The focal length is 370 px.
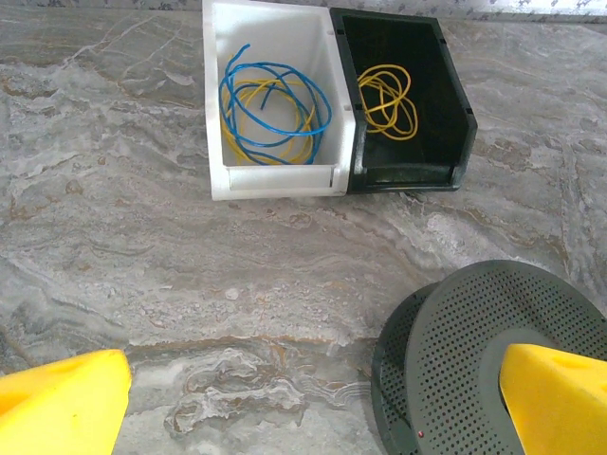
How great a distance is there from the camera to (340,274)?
0.34 m

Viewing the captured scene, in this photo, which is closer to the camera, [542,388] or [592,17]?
[542,388]

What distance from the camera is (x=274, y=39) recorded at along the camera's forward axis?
0.36 meters

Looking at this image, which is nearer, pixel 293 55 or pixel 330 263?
pixel 330 263

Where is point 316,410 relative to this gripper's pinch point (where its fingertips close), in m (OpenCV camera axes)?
(0.005, 0.111, 0.202)

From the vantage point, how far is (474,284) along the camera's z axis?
11.44 inches

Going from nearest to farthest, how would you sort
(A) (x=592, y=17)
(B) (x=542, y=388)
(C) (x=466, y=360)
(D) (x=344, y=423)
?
(B) (x=542, y=388)
(C) (x=466, y=360)
(D) (x=344, y=423)
(A) (x=592, y=17)

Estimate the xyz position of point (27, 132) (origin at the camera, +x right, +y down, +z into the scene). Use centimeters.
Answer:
(-25.5, -8.7, 33.4)

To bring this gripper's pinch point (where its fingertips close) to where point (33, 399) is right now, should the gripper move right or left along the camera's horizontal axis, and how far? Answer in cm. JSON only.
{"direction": "left", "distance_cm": 5.2}

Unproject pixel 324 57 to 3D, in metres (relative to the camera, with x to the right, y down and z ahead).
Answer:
(0.016, -0.160, 0.347)

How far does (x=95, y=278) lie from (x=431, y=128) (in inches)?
13.90

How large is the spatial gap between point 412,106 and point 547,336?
0.890 ft

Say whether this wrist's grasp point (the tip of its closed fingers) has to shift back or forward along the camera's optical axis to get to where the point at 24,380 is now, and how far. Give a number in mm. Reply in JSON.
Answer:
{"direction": "back", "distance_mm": 18}

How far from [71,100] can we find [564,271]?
1.755 feet

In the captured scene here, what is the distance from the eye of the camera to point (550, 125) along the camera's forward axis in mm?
483

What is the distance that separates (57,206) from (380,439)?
33.2 cm

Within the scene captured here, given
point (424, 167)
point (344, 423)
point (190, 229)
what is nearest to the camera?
point (344, 423)

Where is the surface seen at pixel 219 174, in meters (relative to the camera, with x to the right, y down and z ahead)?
(-0.073, -0.044, 0.307)

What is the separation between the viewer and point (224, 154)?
1.128 ft

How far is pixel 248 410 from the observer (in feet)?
0.94

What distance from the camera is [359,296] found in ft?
1.11

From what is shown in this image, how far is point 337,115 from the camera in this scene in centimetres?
32.6

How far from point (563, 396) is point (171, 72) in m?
0.42

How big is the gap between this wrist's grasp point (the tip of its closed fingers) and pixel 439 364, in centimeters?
20.1

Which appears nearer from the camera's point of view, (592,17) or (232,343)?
(232,343)

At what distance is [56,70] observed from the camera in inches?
14.36

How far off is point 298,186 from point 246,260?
0.08m
